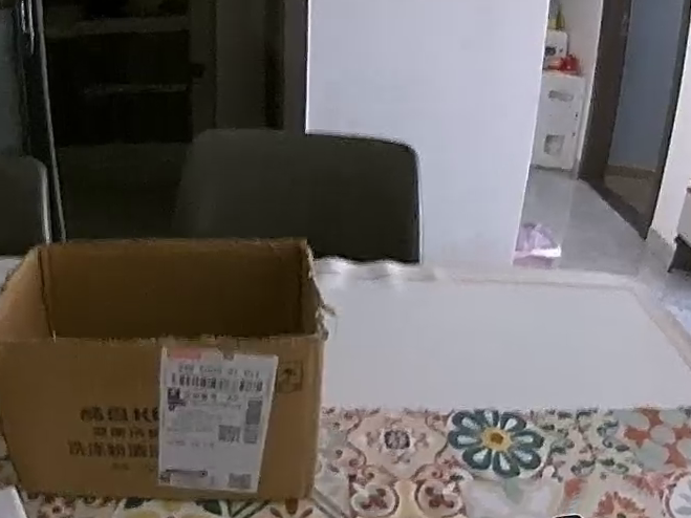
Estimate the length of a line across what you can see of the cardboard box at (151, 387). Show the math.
Real span: about 20.9 cm
Edge pixels: (151, 240), (151, 496)
Span in pixels = 496 - 240 = 256 px
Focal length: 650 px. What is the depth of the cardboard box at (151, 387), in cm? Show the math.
Depth = focal length * real span / span in pixels = 650 * 20.9 / 256 = 53.1 cm
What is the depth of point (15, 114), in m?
1.694
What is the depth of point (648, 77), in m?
3.071
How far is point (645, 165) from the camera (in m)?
3.334
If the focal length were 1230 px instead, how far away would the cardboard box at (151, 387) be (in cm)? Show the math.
Depth = focal length * real span / span in pixels = 1230 * 20.9 / 256 = 100.4 cm
